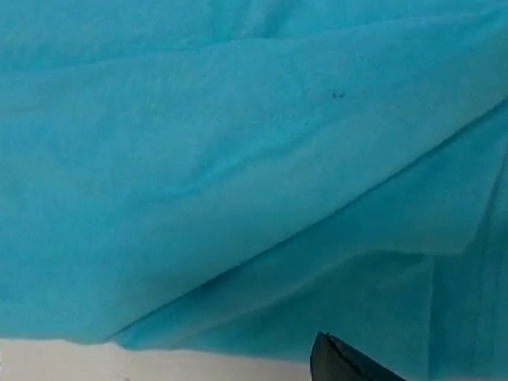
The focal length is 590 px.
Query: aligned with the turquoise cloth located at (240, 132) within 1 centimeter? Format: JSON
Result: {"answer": false}
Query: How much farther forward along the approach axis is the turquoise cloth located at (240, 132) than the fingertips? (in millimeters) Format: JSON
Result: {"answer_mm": 80}
